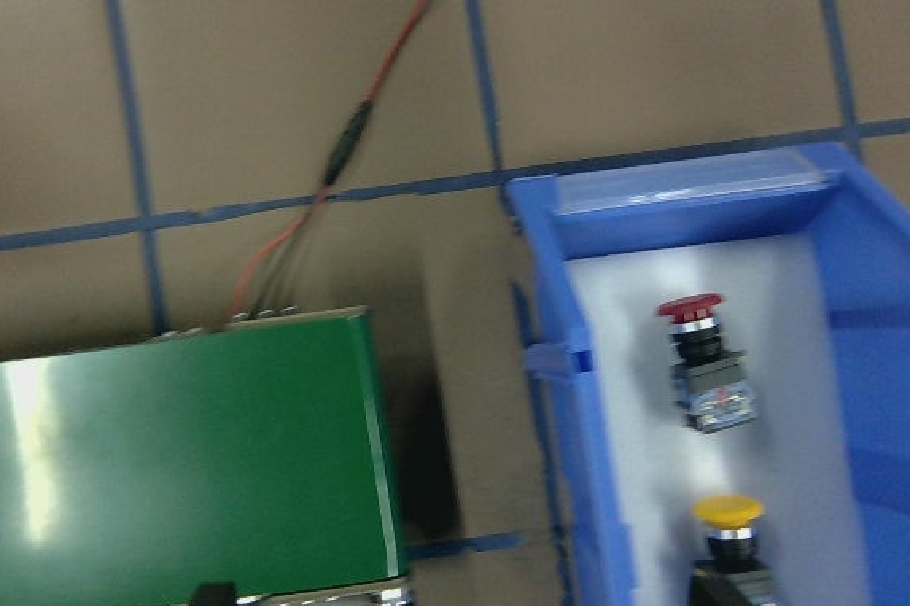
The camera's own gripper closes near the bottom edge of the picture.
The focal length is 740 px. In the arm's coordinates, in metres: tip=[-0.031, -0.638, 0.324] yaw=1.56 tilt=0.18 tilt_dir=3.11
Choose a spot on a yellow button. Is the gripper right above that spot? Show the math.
Yellow button: at (724, 512)
Going straight down, the gripper lands at: (424, 462)
Gap right in the picture ~ 0.177 m
Gap up in the picture ~ -0.028 m
Picture right, in the arm's axes = (cos(yaw), sin(yaw)) = (cos(1.56), sin(1.56)) = (0.011, 1.000)
Picture up, in the arm's axes = (-sin(yaw), cos(yaw)) = (-1.000, 0.011)
Move = gap right * picture right + gap up * picture up = 0.177 * (0.011, 1.000) + (-0.028) * (-1.000, 0.011) = (0.030, 0.177) m
Goal = tip + move = (-0.031, -0.638) + (0.030, 0.177) = (-0.001, -0.461) m
Length of the move = sqrt(0.030**2 + 0.177**2) = 0.180 m
Lined up (within 0.02 m)? 0.180 >= 0.02, so no
